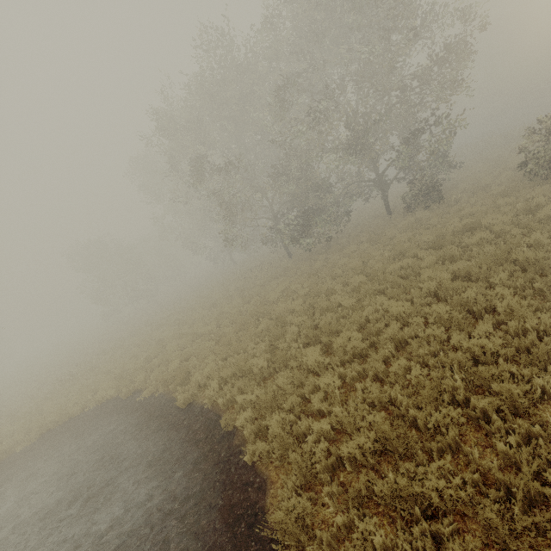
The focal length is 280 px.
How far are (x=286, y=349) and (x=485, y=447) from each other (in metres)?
6.01

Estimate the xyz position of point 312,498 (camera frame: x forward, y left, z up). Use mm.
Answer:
(4410, -586, -3563)

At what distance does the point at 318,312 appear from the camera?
35.4 feet

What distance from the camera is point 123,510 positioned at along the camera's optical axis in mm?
6270

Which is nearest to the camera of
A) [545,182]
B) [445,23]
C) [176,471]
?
[176,471]

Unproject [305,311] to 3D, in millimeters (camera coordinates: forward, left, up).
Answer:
(10711, -1155, -1389)

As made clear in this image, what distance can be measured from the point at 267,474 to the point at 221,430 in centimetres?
230

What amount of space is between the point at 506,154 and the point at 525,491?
96.2 ft

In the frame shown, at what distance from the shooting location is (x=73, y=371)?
2069 centimetres

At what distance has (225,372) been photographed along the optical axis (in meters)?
8.88

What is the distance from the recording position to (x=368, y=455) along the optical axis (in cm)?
444

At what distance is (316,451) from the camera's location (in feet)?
15.8

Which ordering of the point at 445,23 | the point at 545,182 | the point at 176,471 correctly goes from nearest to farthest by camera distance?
the point at 176,471
the point at 545,182
the point at 445,23

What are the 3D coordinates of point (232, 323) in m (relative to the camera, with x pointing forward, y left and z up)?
(14.58, 2.26, -2.53)

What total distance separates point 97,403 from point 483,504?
15.0m

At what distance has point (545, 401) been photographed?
4297mm

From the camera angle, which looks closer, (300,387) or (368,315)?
(300,387)

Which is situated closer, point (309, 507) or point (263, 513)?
point (309, 507)
